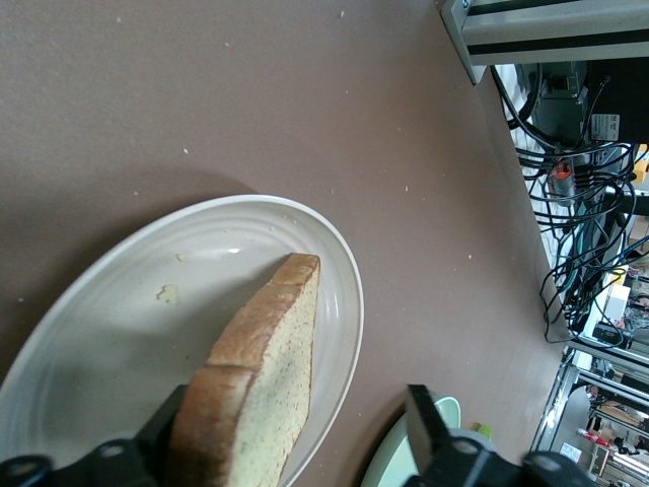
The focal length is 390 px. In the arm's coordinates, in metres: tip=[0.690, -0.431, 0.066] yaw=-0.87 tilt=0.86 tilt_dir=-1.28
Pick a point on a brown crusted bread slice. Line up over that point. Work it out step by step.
Brown crusted bread slice: at (241, 415)
Going straight down, the gripper lands at: (286, 384)
Error right in the picture ≈ -0.040 m
Error up in the picture ≈ 0.031 m, after correcting for the viewing angle (in raw pixels, the point is below the landing spot)
Picture right, in the arm's axes = (cos(yaw), sin(yaw)) = (cos(-0.87), sin(-0.87)) = (0.645, -0.764)
Picture up, in the arm's axes = (-sin(yaw), cos(yaw)) = (0.764, 0.645)
Move = error right × picture right + error up × picture up = -0.040 × (0.645, -0.764) + 0.031 × (0.764, 0.645) = (-0.002, 0.051) m
New position = tip + move = (0.690, -0.431) + (-0.002, 0.051) = (0.688, -0.380) m
Distance to move = √((-0.002)² + 0.051²) = 0.051 m
Lined up already (within 0.02 m)? 0.051 ≥ 0.02, so no
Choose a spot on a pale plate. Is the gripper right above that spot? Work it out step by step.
Pale plate: at (127, 335)
Going straight down, the gripper lands at: (286, 384)
Error right in the picture ≈ -0.042 m
Error up in the picture ≈ 0.023 m
Picture right, in the arm's axes = (cos(yaw), sin(yaw)) = (cos(-0.87), sin(-0.87)) = (0.645, -0.764)
Picture up, in the arm's axes = (-sin(yaw), cos(yaw)) = (0.764, 0.645)
Move = error right × picture right + error up × picture up = -0.042 × (0.645, -0.764) + 0.023 × (0.764, 0.645) = (-0.010, 0.047) m
New position = tip + move = (0.690, -0.431) + (-0.010, 0.047) = (0.680, -0.384) m
Distance to move = √((-0.010)² + 0.047²) = 0.048 m
Lined up (within 0.02 m)? 0.048 ≥ 0.02, so no
